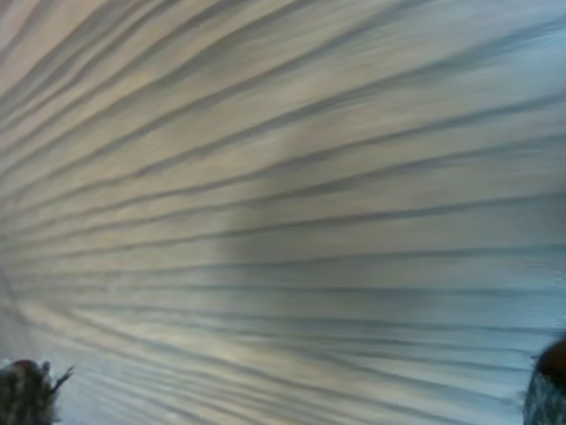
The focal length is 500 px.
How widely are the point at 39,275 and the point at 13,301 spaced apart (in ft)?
0.155

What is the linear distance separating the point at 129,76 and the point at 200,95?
2.6 centimetres

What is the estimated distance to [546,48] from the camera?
0.072 meters

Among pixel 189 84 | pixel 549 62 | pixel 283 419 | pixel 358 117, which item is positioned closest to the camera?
pixel 549 62

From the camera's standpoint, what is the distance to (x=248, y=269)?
13.3 cm

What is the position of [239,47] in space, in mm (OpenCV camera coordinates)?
(-9, -35, 106)

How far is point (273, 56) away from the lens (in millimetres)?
102

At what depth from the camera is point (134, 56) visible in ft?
0.416

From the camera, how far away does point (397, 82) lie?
0.088m

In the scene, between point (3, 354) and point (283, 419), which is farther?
point (3, 354)

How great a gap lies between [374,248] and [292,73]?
4.0 cm

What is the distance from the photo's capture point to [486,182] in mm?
86

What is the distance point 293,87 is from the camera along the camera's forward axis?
0.334 ft

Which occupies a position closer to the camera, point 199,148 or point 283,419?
point 199,148

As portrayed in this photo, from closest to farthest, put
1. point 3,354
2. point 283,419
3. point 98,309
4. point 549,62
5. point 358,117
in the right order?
point 549,62, point 358,117, point 283,419, point 98,309, point 3,354

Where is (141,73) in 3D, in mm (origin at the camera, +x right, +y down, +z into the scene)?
(-36, -35, 128)

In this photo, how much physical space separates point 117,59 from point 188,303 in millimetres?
74

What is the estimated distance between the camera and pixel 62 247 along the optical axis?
0.641 feet

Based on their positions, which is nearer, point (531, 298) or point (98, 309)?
point (531, 298)

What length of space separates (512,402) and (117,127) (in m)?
0.120

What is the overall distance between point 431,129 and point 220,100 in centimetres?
5.0

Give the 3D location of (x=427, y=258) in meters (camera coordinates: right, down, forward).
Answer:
(0.029, 0.009, 0.099)

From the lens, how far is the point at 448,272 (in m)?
0.097
